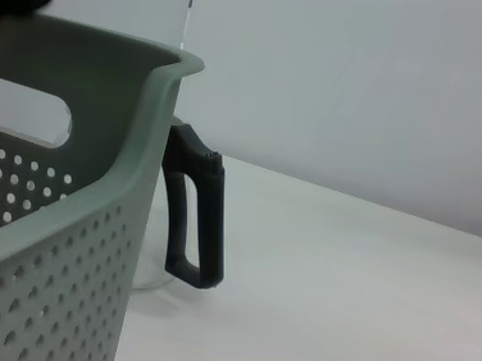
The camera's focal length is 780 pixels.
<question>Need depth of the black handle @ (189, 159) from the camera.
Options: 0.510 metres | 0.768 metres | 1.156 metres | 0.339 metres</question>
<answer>0.510 metres</answer>
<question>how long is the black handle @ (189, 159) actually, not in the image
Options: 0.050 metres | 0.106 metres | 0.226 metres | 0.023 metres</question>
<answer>0.106 metres</answer>
